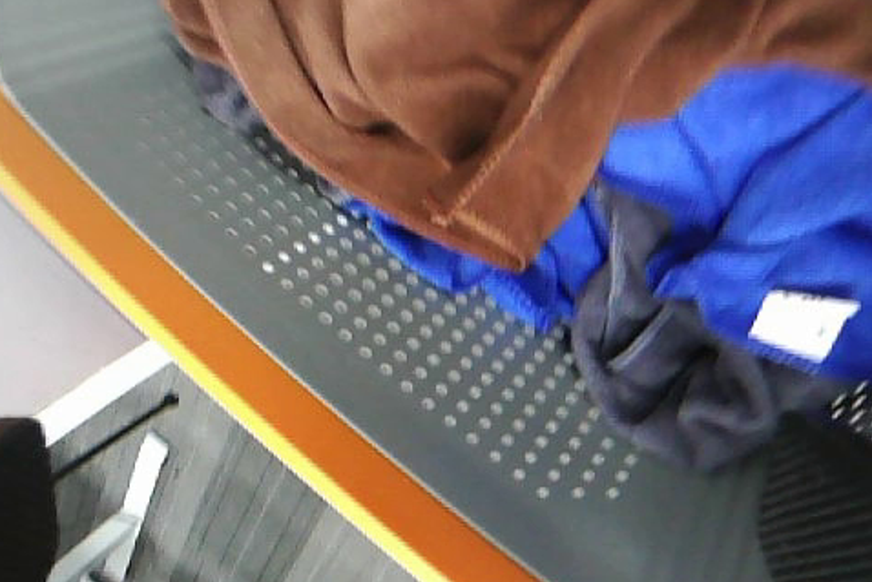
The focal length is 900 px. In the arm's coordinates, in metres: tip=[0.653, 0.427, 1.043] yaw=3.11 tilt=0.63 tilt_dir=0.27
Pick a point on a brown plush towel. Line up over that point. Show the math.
Brown plush towel: at (478, 8)
Where the gripper would land: (811, 51)
Offset right in the picture ~ -0.104 m
Offset up in the picture ~ 0.000 m
Picture right, in the arm's axes = (cos(yaw), sin(yaw)) = (cos(3.11), sin(3.11)) = (-1.000, 0.032)
Picture up, in the arm's axes = (-sin(yaw), cos(yaw)) = (-0.032, -1.000)
Move = offset right * picture right + offset up * picture up = -0.104 * (-1.000, 0.032) + 0.000 * (-0.032, -1.000) = (0.104, -0.003) m
Target = tip + move = (0.653, 0.427) + (0.104, -0.003) = (0.757, 0.424) m
Distance to move = sqrt(0.104**2 + (-0.003)**2) = 0.104 m
Lined up already (within 0.02 m)? 0.104 >= 0.02, so no
